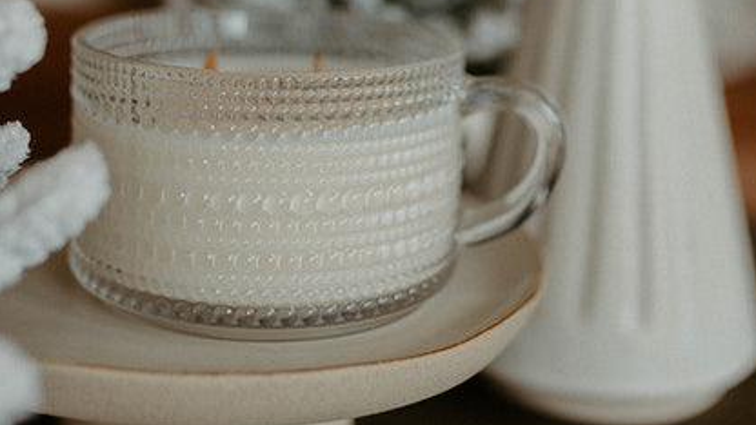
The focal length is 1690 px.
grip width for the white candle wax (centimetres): 9
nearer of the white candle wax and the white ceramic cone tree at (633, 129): white candle wax
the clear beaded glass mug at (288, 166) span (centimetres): 12
